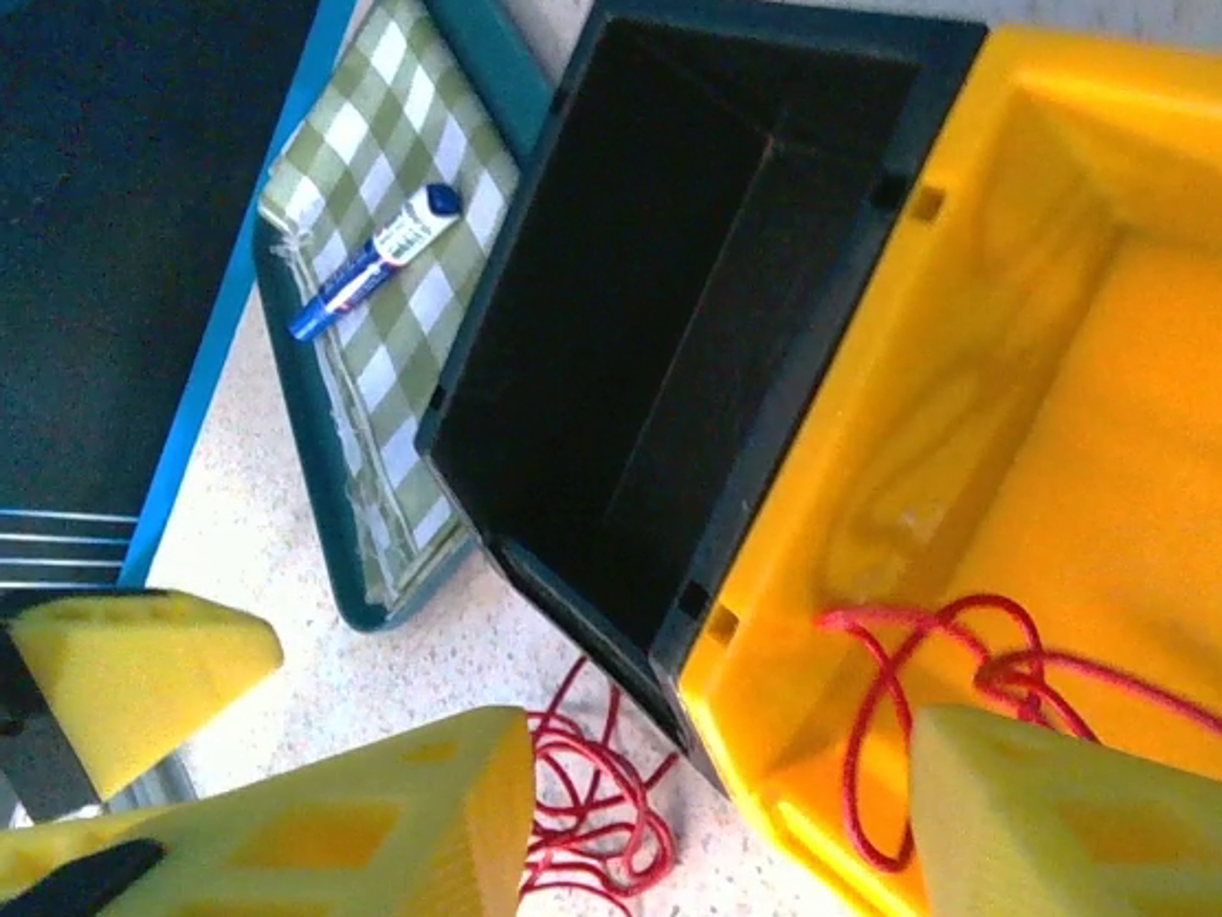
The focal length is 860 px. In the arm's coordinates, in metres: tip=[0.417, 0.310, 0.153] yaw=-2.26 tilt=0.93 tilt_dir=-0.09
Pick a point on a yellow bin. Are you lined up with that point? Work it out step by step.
Yellow bin: at (1165, 399)
Where the gripper would land if lowered vertically: (1076, 701)
Offset right in the picture ≈ 0.028 m
Offset up in the picture ≈ 0.067 m
Picture right, in the arm's axes = (cos(yaw), sin(yaw)) = (cos(-2.26), sin(-2.26)) = (-0.636, -0.772)
Picture up, in the arm's axes = (-sin(yaw), cos(yaw)) = (0.772, -0.636)
Move = offset right * picture right + offset up * picture up = 0.028 * (-0.636, -0.772) + 0.067 * (0.772, -0.636) = (0.034, -0.064) m
New position = tip + move = (0.417, 0.310) + (0.034, -0.064) = (0.451, 0.246) m
Length of the move = sqrt(0.034^2 + (-0.064)^2) = 0.072 m
Lined up (within 0.02 m)? 0.072 >= 0.02, so no
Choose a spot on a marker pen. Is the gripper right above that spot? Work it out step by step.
Marker pen: at (376, 262)
Where the gripper would land if lowered vertically: (1076, 701)
Offset right in the picture ≈ -0.281 m
Offset up in the picture ≈ 0.188 m
Picture right, in the arm's axes = (cos(yaw), sin(yaw)) = (cos(-2.26), sin(-2.26)) = (-0.636, -0.772)
Picture up, in the arm's axes = (-sin(yaw), cos(yaw)) = (0.772, -0.636)
Move = offset right * picture right + offset up * picture up = -0.281 * (-0.636, -0.772) + 0.188 * (0.772, -0.636) = (0.324, 0.097) m
New position = tip + move = (0.417, 0.310) + (0.324, 0.097) = (0.741, 0.407) m
Length of the move = sqrt(0.324^2 + 0.097^2) = 0.338 m
Lined up (within 0.02 m)? 0.338 >= 0.02, so no
